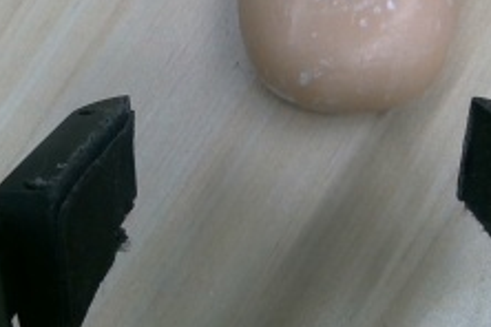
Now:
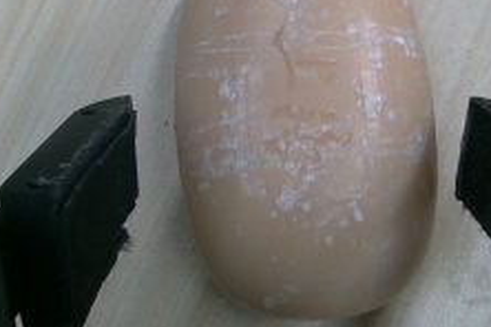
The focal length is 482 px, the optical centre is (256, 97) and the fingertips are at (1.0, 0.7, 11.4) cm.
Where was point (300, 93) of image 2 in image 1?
out of view
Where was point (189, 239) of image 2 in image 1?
[234, 55]
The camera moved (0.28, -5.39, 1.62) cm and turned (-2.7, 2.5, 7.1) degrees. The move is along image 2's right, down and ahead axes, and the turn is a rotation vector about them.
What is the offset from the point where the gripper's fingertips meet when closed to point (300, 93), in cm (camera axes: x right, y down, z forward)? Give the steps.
Same point in image 1: out of view, so can't triangulate
Depth by eye ≈ 10.1 cm
Right of the camera = (x - centre x) × depth / focal length = (300 - 256) × 10.1 / 482 = 0.9 cm
Down from the camera = (y - centre y) × depth / focal length = (93 - 97) × 10.1 / 482 = -0.1 cm
Offset = (right, down, depth) - fingertips = (0.9, -0.1, 10.1) - (1.0, 0.7, 11.4) = (-0.1, -0.8, -1.3) cm
Between the fingers? maybe
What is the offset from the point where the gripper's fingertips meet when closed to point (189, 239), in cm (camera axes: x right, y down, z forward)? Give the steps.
Same point in image 1: (234, 55)
Lens distortion: small
Corrected for the turn = (234, 55) rotated by (2.7, -2.5, -7.1) degrees = (206, 36)
Parallax in y = 36 - 239 = -203 px
Pixels from centre = 36 - 97 = -61 px
Depth = (focal length × move down - pixels from centre × move ahead) / parallax = (482 × (-5.39) - (-61) × 1.62) / (-203) = (-2597.98 - (-98.82)) / (-203) = -2499.16 / (-203) = 12.3 cm
Right of the camera = (x - centre x) × depth / focal length = (189 - 256) × 12.3 / 482 = -1.7 cm
Down from the camera = (y - centre y) × depth / focal length = (239 - 97) × 12.3 / 482 = 3.6 cm
Offset = (right, down, depth) - fingertips = (-1.7, 3.6, 12.3) - (1.0, 0.7, 11.4) = (-2.7, 2.9, 0.9) cm
Between the fingers? no
